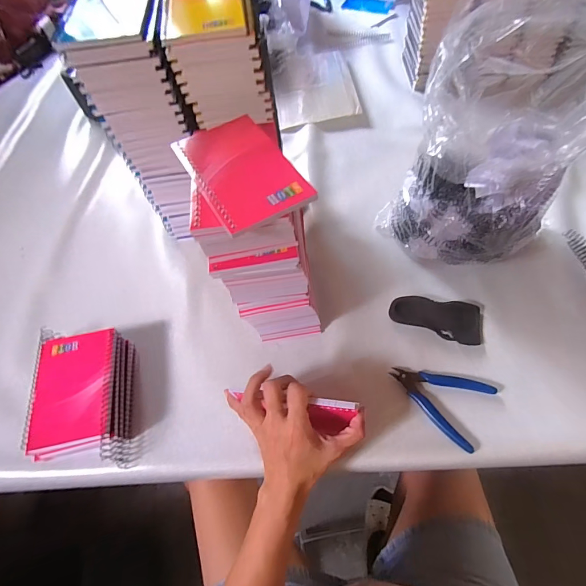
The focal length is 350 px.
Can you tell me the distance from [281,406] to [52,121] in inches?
32.19

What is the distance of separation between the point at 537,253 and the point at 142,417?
59.8cm

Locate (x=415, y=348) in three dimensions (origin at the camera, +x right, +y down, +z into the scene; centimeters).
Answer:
(16.2, 7.3, 44.4)

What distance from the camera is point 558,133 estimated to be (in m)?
0.340

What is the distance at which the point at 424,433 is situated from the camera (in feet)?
1.272

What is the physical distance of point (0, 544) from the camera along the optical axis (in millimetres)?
945

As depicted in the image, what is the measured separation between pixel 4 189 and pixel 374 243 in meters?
0.672

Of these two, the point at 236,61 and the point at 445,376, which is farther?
the point at 445,376

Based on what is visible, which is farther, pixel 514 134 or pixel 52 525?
pixel 52 525

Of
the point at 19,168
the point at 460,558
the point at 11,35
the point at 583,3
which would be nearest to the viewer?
the point at 583,3

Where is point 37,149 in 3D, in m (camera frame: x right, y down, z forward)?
(-0.503, -0.284, 0.764)

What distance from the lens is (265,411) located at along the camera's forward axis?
14.04 inches

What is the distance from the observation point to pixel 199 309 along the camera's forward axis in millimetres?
513

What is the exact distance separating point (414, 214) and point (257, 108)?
0.797 feet

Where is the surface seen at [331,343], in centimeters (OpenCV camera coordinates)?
(5.5, 6.8, 46.7)

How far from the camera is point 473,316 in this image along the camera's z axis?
0.450m

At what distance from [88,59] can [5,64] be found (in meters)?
0.745

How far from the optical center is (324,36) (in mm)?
873

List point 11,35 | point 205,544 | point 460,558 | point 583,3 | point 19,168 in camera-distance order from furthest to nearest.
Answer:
1. point 11,35
2. point 19,168
3. point 205,544
4. point 460,558
5. point 583,3

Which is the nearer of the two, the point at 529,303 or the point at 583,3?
the point at 583,3

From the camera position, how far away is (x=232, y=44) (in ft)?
1.173

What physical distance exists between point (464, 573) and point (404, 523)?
0.341ft

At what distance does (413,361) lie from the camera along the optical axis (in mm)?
437
